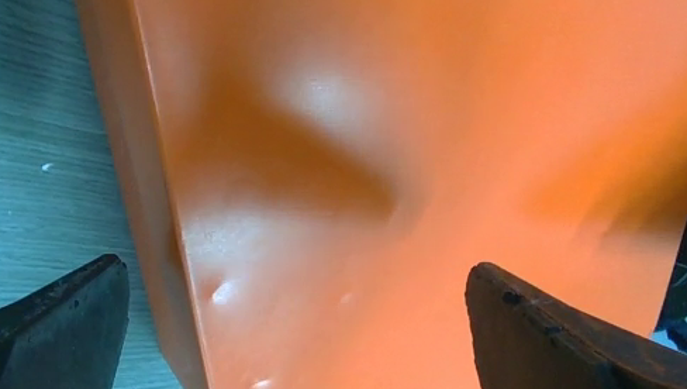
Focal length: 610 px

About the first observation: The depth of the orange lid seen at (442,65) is 149 mm.
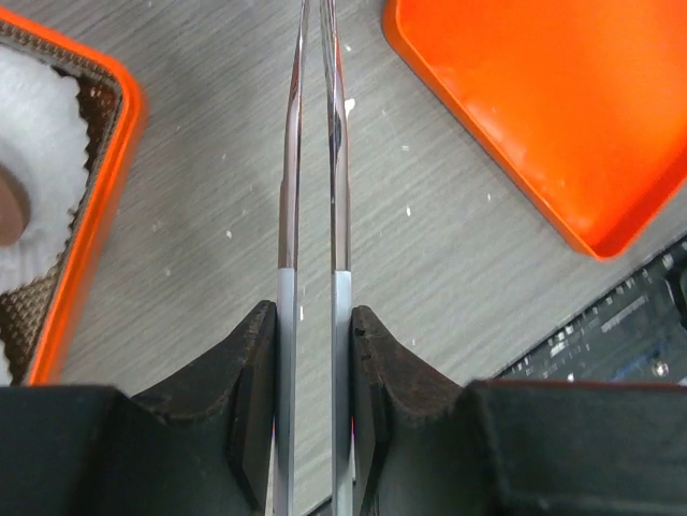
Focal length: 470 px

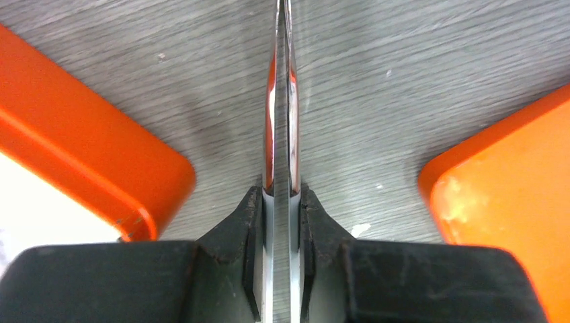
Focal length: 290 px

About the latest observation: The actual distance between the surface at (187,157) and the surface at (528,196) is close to 175 mm.
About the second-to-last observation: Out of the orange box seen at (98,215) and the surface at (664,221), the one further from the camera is the surface at (664,221).
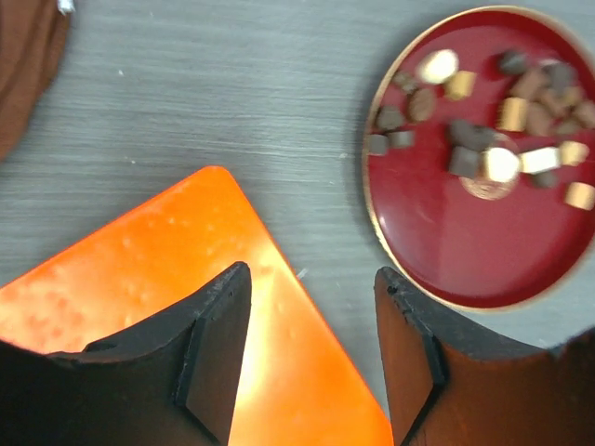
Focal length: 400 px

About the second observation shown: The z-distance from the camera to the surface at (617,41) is 264 mm.
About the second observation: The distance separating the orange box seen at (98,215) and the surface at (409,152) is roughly 153 mm.
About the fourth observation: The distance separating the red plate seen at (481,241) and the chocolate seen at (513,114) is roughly 132 mm.
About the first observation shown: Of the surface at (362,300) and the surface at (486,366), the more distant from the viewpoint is the surface at (362,300).
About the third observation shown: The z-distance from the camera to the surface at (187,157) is 146 mm.
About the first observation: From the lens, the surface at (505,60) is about 162 mm away.
